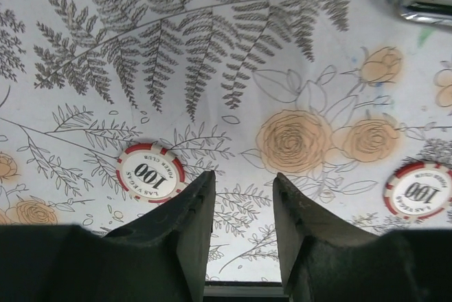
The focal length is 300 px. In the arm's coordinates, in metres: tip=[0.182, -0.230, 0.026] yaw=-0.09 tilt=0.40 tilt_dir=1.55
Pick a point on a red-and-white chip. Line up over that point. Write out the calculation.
Red-and-white chip: at (422, 185)
Going straight down, the gripper lands at: (243, 158)
Offset right in the picture ≈ 0.101 m
Offset up in the picture ≈ -0.013 m
Picture right, in the arm's axes = (cos(yaw), sin(yaw)) = (cos(-0.09), sin(-0.09)) = (0.996, -0.090)
Picture up, in the arm's axes = (-sin(yaw), cos(yaw)) = (0.090, 0.996)
Move = offset right × picture right + offset up × picture up = 0.101 × (0.996, -0.090) + (-0.013) × (0.090, 0.996) = (0.099, -0.022) m
Goal = tip + move = (0.182, -0.230) + (0.099, -0.022) = (0.281, -0.252) m
Distance to move = √(0.099² + (-0.022)²) = 0.101 m
Lined up before moving (within 0.02 m)? 0.101 ≥ 0.02, so no
